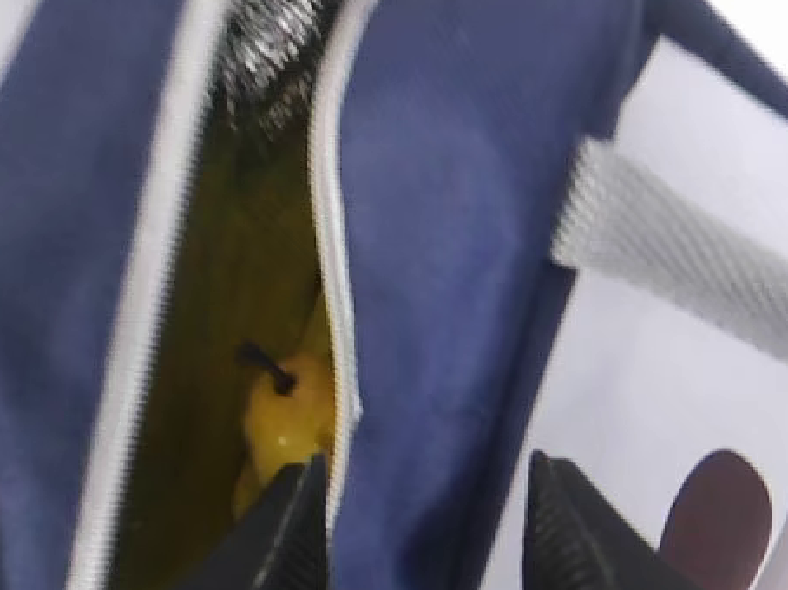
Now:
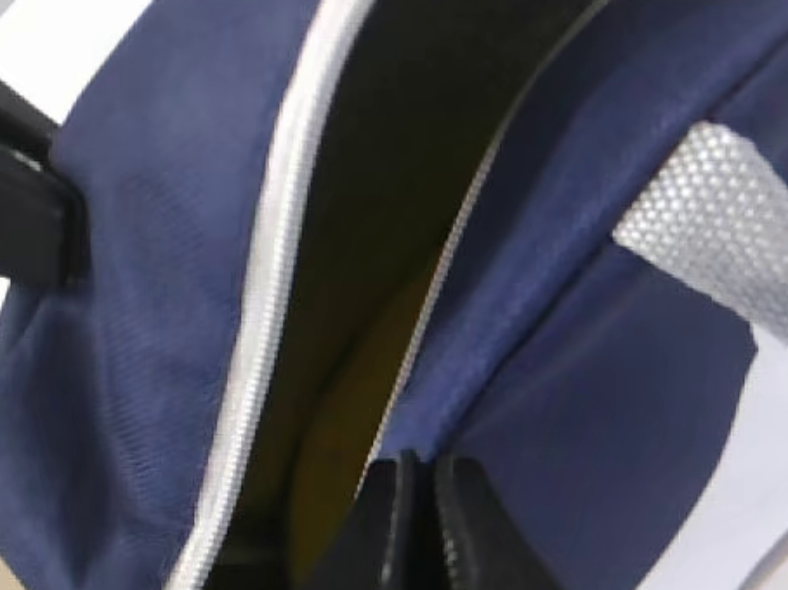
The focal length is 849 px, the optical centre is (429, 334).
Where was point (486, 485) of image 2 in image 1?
on the gripper
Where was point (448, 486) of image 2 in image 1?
on the gripper
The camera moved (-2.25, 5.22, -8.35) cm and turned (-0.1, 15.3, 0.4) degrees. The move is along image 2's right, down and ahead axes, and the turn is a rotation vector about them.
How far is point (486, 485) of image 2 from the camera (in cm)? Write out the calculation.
In image 1: it moves with the camera, so can't triangulate
Estimated depth ≈ 10.6 cm
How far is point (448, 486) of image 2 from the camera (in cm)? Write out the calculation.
In image 1: it moves with the camera, so can't triangulate
Estimated depth ≈ 10.4 cm
